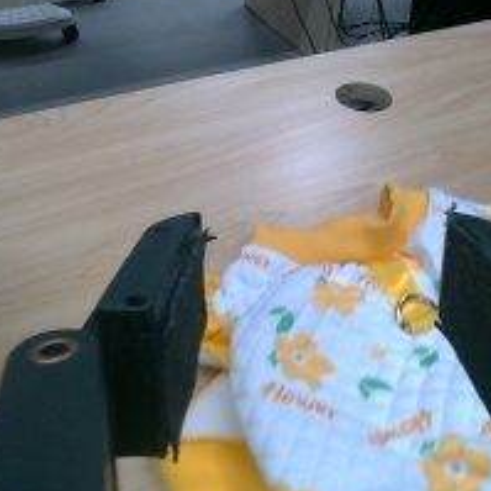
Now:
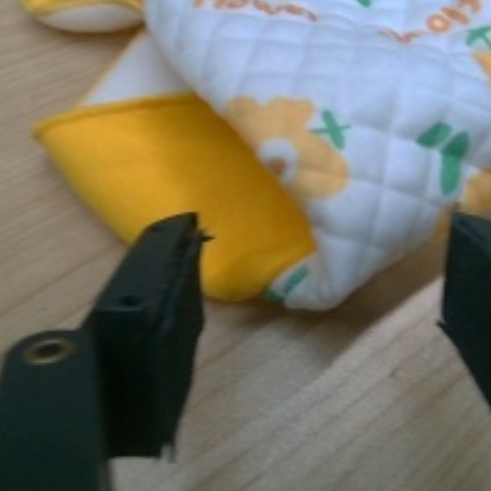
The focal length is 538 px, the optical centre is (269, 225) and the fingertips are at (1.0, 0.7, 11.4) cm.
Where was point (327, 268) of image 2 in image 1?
out of view
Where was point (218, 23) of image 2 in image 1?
[275, 417]
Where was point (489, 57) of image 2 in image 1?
[432, 464]
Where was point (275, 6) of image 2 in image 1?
[309, 402]
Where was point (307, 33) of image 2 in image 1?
[325, 434]
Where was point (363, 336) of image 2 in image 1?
out of view
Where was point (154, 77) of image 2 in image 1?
[227, 421]
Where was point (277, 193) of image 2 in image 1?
out of view
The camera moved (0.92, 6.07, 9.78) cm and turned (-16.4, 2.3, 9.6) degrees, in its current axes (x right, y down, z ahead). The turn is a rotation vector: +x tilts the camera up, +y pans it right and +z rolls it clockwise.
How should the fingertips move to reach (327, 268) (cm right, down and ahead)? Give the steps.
Same point in image 1: out of view, so can't triangulate
Depth by eye ≈ 11.0 cm
Right of the camera = (x - centre x) * depth / focal length = (327 - 269) * 11.0 / 538 = 1.2 cm
Down from the camera = (y - centre y) * depth / focal length = (268 - 225) * 11.0 / 538 = 0.9 cm
Offset = (right, down, depth) - fingertips = (1.2, 0.9, 11.0) - (1.0, 0.7, 11.4) = (0.2, 0.2, -0.4) cm
Between the fingers? yes
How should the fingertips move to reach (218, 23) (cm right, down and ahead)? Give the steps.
Same point in image 1: (275, 417)
Lens distortion: small
With the camera's turn undone = (275, 417) rotated by (16.4, -2.3, -9.6) degrees = (271, 254)
Shift in y = 254 - 23 = 231 px
Pixels from centre = 254 - 225 = 29 px
Depth = (focal length * move down - pixels from centre * move ahead) / shift = (538 * 6.07 - 29 * 9.78) / 231 = (3265.66 - 283.62) / 231 = 2982.04 / 231 = 12.9 cm
Right of the camera = (x - centre x) * depth / focal length = (218 - 269) * 12.9 / 538 = -1.2 cm
Down from the camera = (y - centre y) * depth / focal length = (23 - 225) * 12.9 / 538 = -4.8 cm
Offset = (right, down, depth) - fingertips = (-1.2, -4.8, 12.9) - (1.0, 0.7, 11.4) = (-2.2, -5.5, 1.5) cm
Between the fingers? no
